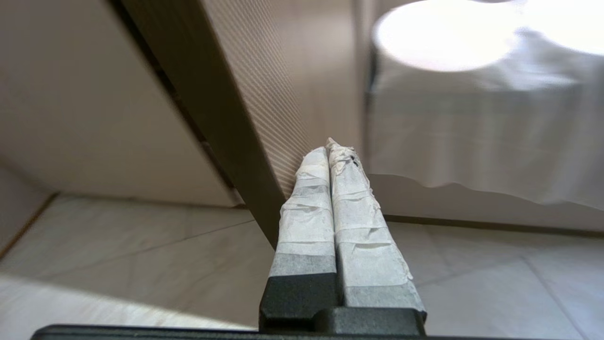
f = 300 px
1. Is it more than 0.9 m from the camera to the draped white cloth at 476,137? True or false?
False.
